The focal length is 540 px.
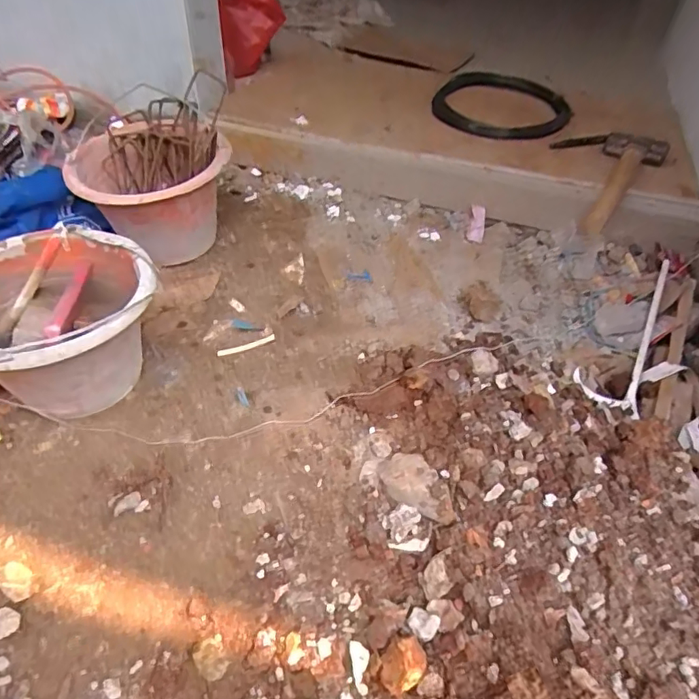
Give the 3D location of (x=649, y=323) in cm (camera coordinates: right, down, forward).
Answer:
(44.6, -3.9, 79.7)

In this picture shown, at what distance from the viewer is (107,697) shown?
49.5 centimetres

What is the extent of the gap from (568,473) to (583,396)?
0.16 metres

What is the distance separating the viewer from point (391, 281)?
0.97m

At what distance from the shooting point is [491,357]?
0.76 m

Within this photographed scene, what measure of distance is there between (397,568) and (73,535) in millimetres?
372

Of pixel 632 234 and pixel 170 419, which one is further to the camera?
pixel 632 234

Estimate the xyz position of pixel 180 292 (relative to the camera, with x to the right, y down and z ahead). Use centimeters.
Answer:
(-28.1, -9.6, 89.3)

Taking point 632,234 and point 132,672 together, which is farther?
point 632,234

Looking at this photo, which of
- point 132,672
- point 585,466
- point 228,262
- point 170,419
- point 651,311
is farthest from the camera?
point 228,262

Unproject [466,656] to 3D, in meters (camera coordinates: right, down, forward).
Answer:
(0.104, 0.273, 0.477)

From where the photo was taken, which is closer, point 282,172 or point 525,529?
point 525,529

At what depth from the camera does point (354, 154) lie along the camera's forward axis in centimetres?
102.8

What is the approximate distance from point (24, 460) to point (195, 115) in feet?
1.97

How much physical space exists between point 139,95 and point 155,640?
882mm

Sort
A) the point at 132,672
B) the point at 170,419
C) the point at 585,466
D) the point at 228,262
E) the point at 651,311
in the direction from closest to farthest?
1. the point at 132,672
2. the point at 585,466
3. the point at 170,419
4. the point at 651,311
5. the point at 228,262

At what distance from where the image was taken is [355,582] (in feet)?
1.82

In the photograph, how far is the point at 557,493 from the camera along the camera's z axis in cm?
57.4

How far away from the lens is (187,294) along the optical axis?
2.915 ft

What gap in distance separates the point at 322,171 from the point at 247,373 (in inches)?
18.79

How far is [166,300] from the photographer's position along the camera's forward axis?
847 mm

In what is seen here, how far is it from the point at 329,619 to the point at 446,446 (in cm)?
24.1

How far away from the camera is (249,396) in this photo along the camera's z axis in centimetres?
76.5
